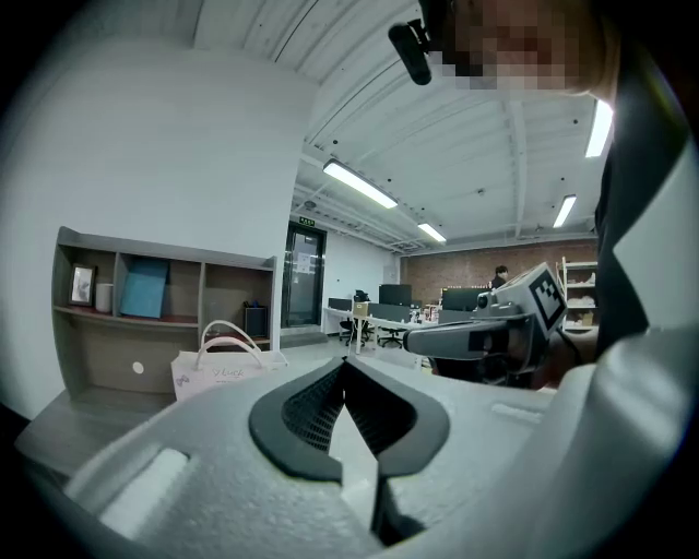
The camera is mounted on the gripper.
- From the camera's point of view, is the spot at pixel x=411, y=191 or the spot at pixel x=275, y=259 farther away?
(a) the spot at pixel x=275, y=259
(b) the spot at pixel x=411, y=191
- b
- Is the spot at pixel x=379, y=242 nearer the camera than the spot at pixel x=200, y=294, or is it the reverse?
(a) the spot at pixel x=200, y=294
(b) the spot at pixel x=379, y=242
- a
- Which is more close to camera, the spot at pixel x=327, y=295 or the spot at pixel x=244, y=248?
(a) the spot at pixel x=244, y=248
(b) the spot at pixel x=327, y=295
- a
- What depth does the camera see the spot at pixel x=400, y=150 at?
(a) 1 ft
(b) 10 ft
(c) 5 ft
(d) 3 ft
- c
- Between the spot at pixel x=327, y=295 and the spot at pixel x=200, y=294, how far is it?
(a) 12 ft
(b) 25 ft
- a
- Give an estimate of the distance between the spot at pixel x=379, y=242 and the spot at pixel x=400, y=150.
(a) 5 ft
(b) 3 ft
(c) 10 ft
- c
